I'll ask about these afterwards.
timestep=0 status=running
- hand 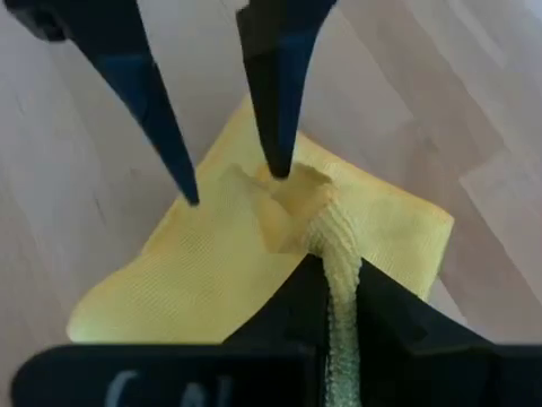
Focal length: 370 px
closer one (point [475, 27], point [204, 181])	Point [204, 181].
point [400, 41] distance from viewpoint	25.9 cm.
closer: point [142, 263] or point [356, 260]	Point [356, 260].
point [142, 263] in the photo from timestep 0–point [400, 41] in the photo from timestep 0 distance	22.7 cm.
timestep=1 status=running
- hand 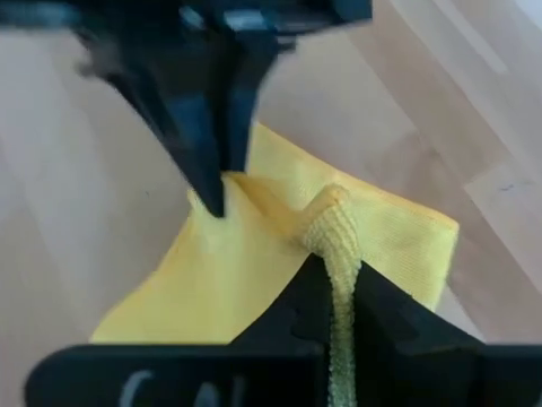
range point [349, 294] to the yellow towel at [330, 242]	1.7 cm.
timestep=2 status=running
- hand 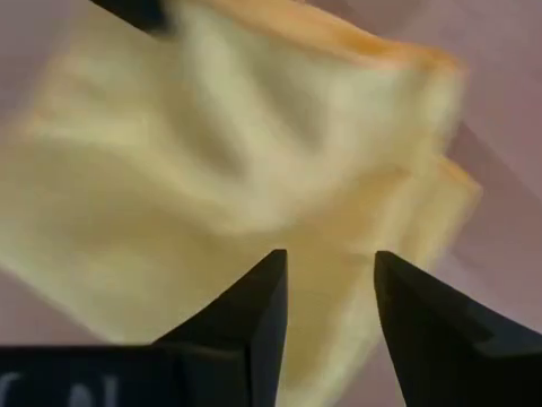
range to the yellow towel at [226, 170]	15.5 cm.
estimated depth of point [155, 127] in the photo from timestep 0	12.9 cm.
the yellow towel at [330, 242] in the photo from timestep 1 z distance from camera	9.6 cm.
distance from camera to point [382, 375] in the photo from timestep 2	15.6 cm.
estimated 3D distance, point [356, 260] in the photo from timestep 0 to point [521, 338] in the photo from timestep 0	18.1 cm.
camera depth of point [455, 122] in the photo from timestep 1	24.7 cm.
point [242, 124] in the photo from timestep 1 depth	16.7 cm.
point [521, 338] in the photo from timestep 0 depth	20.4 cm.
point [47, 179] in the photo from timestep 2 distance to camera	15.7 cm.
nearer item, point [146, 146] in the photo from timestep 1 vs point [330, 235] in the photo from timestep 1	Point [330, 235] in the photo from timestep 1.
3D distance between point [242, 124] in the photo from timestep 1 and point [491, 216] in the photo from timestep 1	17.2 cm.
